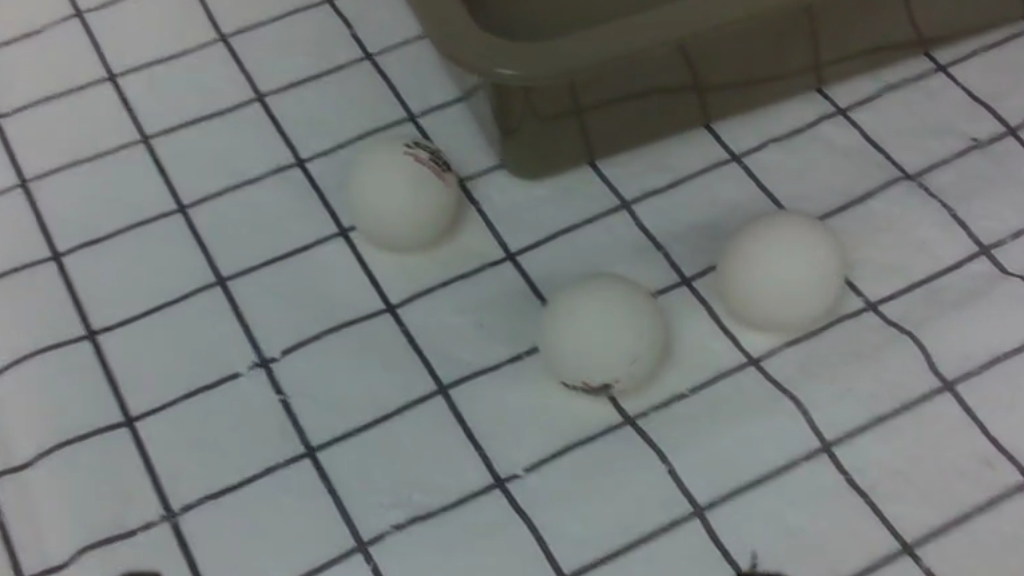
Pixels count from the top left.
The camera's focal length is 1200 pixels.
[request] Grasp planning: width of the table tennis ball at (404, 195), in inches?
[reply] 1.6 inches
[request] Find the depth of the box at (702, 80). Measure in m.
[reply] 0.428 metres
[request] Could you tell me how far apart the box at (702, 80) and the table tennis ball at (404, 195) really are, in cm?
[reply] 11.5 centimetres
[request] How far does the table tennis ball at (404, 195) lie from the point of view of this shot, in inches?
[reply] 16.2 inches
